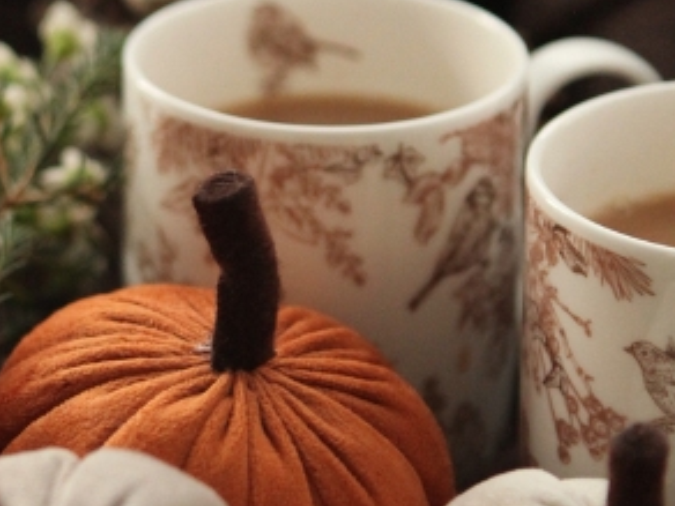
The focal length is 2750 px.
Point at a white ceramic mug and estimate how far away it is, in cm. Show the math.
Location: (359, 179)
Opposite edges: (156, 12), (516, 299)
Size in pixels = sqrt((516 - 156)^2 + (299 - 12)^2) = 460 px
Actual size: about 9.5 cm
Depth = focal length * actual size / size in pixels = 2750 * 9.5 / 460 = 56.8 cm
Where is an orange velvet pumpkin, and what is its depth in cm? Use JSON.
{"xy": [239, 412], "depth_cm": 49.8}
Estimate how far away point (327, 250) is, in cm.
55.1
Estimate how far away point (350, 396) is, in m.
0.51
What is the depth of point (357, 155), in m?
0.54
